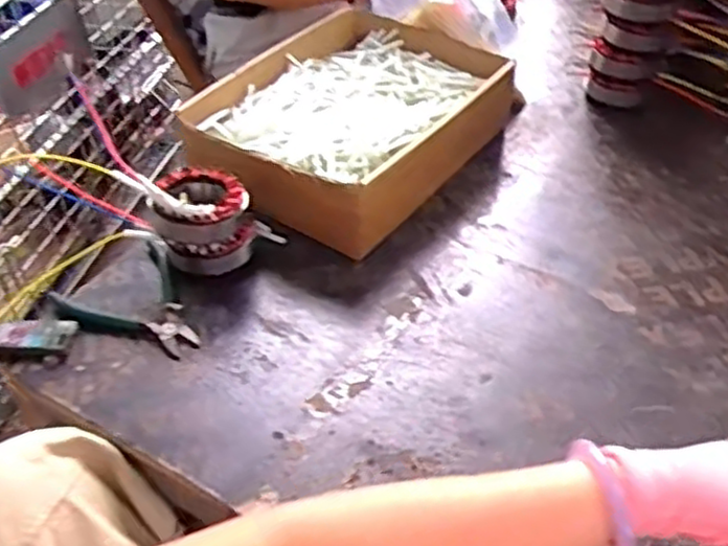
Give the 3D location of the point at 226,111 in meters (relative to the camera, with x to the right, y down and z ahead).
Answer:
(-0.152, -0.178, 0.839)

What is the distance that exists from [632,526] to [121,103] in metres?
1.36

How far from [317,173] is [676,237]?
36.8cm

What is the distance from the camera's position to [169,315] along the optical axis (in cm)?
69.4

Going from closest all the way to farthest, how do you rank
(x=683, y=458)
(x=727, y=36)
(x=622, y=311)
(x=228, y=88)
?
(x=683, y=458) → (x=622, y=311) → (x=228, y=88) → (x=727, y=36)

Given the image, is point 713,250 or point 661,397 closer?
point 661,397

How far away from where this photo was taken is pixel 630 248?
754 millimetres

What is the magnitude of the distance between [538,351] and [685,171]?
0.34 metres

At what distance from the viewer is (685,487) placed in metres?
0.38

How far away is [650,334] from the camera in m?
0.68

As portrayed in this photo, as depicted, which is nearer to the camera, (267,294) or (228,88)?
(267,294)

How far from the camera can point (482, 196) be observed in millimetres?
837

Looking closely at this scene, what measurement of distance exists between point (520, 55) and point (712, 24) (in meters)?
0.25

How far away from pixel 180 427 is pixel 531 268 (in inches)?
14.21

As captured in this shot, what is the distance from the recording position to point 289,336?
0.68 m

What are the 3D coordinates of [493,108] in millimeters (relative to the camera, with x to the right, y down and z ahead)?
(141, -179, 829)

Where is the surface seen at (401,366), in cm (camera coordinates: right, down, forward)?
(3.2, 8.0, 65.3)

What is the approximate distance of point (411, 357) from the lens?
2.169 feet

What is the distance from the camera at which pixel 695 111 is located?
3.029ft

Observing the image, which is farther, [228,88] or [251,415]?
[228,88]

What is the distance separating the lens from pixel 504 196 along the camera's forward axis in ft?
2.75

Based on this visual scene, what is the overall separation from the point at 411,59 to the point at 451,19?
7.8 cm

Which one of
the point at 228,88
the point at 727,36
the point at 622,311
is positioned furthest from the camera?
the point at 727,36
